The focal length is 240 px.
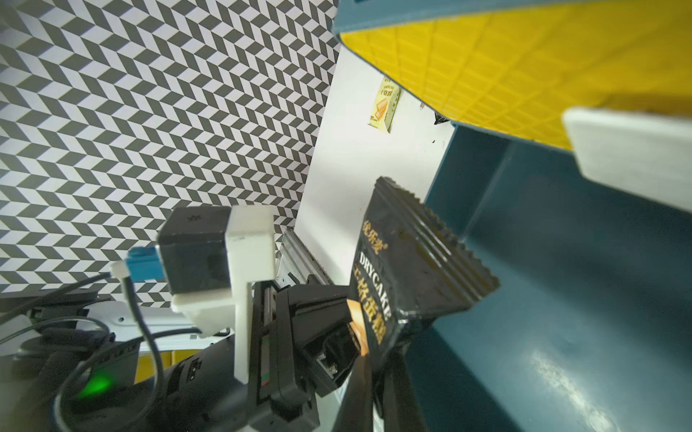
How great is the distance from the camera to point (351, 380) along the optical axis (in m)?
0.07

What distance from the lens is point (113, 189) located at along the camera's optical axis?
497 mm

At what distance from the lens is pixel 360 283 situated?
0.10 metres

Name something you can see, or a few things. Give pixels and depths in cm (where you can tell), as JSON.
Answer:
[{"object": "blue plug", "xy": [143, 264]}, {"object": "white bracket", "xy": [249, 261], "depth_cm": 11.7}]

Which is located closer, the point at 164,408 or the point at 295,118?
the point at 164,408

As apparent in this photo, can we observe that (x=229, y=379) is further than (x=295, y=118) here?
No

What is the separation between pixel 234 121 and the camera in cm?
56.9

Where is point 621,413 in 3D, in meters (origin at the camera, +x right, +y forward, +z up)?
(0.167, 0.150, -0.112)

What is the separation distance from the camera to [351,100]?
537 mm

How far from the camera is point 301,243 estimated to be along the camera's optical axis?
0.66m

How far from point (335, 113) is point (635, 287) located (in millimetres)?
561

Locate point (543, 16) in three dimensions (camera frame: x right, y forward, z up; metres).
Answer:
(0.034, 0.043, 0.034)

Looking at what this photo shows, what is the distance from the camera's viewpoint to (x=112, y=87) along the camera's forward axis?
17.55 inches

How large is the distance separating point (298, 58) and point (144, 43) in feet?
0.97

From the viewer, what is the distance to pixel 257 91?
1.870ft

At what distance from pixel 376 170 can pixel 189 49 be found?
44.1 centimetres

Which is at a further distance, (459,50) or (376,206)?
(376,206)

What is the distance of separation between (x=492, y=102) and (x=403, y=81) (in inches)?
1.42
